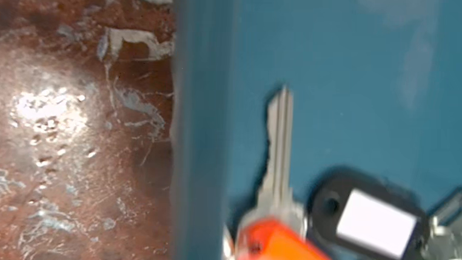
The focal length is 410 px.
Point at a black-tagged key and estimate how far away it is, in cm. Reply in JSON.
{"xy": [364, 217], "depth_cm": 13.5}
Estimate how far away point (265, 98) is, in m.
0.11
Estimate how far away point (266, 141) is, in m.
0.12
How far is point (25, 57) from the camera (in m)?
0.12
